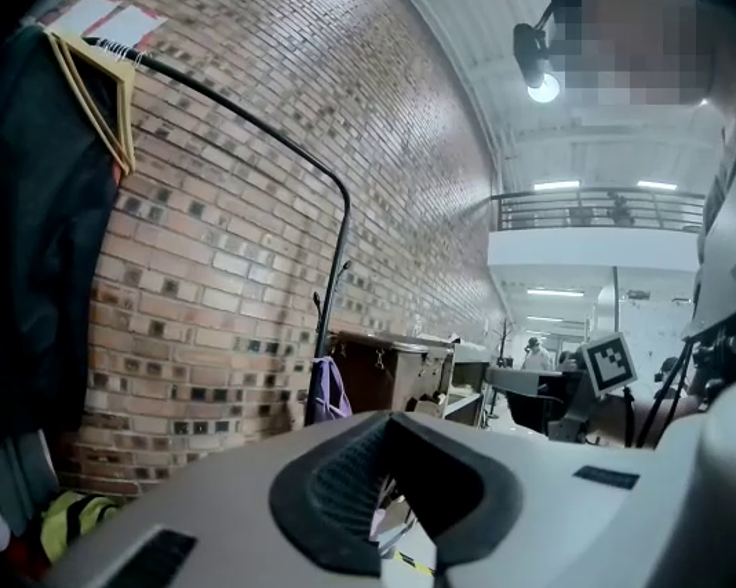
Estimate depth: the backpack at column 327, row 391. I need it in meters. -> About 0.57 m from the camera.
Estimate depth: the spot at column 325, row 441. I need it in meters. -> About 0.08 m from the camera.
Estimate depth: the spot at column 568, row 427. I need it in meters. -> About 0.15 m from the camera.
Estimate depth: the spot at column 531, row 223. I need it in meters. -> About 3.36 m from the camera.
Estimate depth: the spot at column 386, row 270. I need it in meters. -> About 1.22 m from the camera.
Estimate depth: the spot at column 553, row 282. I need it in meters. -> About 3.54 m from the camera.
